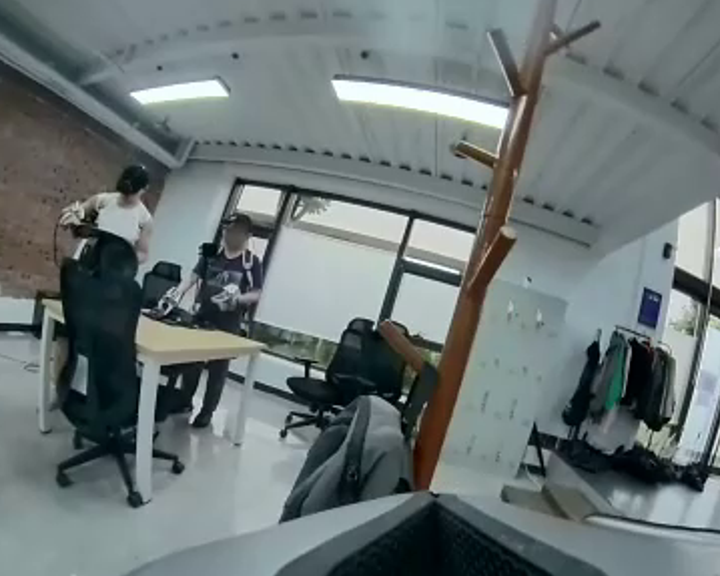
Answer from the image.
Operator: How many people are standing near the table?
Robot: Two people are standing near the table.
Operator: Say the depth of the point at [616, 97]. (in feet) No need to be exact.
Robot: 4
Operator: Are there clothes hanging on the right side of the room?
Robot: Yes, several garments are hanging on a rack at the right.
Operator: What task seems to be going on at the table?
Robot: People seem to be handling or setting up some equipment at the table, though exactly what they are doing is unclear.
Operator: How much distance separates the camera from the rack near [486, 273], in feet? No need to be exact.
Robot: 1
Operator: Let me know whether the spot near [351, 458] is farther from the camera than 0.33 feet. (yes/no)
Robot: Yes
